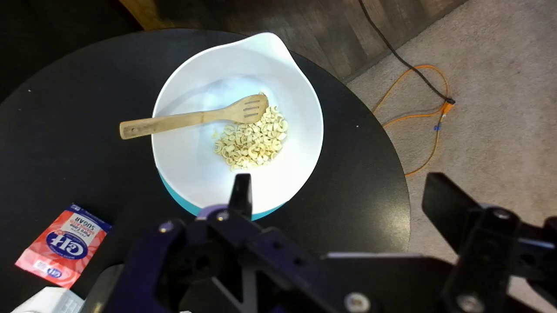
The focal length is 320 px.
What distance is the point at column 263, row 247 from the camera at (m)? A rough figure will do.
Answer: 0.09 meters
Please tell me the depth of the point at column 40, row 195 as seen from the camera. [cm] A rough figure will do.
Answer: 68 centimeters
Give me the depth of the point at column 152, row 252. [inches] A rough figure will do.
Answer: 4 inches
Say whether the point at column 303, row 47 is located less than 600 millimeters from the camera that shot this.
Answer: No
